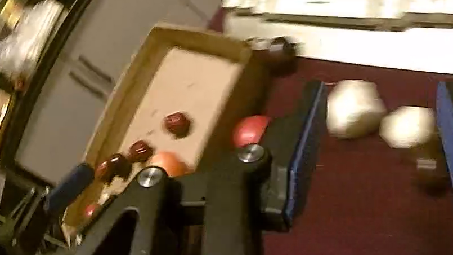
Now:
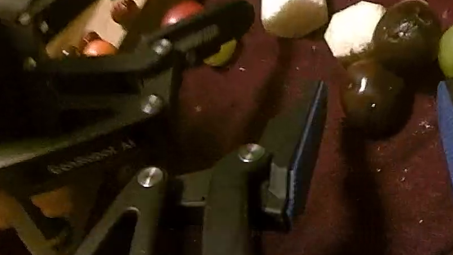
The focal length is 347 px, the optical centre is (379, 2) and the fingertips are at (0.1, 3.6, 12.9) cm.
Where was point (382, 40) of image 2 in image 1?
[425, 133]
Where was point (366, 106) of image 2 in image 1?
[417, 182]
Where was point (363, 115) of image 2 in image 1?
[415, 189]
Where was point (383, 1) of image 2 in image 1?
[420, 104]
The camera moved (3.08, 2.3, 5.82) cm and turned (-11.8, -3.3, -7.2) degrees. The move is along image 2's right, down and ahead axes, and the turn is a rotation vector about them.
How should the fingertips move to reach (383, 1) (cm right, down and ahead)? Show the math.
Same point in image 1: (420, 104)
Lens distortion: small
Without the rotation = (420, 104) rotated by (11.8, 3.3, 7.2) degrees = (430, 36)
Parallax in x = 430 - 383 = 47 px
Pixels from centre = 430 - 379 = 51 px
Depth = (focal length × move right - pixels from centre × move ahead) / parallax = (347 × 3.08 - 51 × 5.82) / 47 = (1068.76 - 296.82) / 47 = 771.94 / 47 = 16.4 cm
Right of the camera = (x - centre x) × depth / focal length = (383 - 379) × 16.4 / 347 = 0.2 cm
Down from the camera = (y - centre y) × depth / focal length = (1 - 2) × 16.4 / 347 = 0.0 cm
Offset = (right, down, depth) - fingertips = (0.2, 0.0, 16.4) - (0.1, 3.6, 12.9) = (0.1, -3.6, 3.5) cm
Would closing now pinch that exact spot? no
